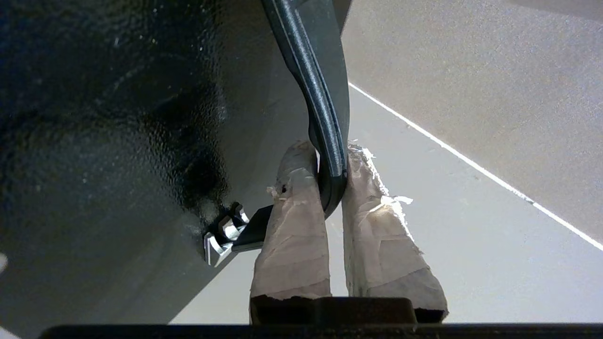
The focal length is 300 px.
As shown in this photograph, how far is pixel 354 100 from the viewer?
45.4 centimetres

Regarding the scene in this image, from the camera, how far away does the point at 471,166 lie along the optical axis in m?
0.42

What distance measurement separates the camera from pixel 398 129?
437mm

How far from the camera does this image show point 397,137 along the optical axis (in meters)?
0.43

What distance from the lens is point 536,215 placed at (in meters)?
0.39

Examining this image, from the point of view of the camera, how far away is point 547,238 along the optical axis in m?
0.38

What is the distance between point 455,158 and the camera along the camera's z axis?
42.2cm

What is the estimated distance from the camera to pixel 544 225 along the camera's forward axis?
1.262 feet
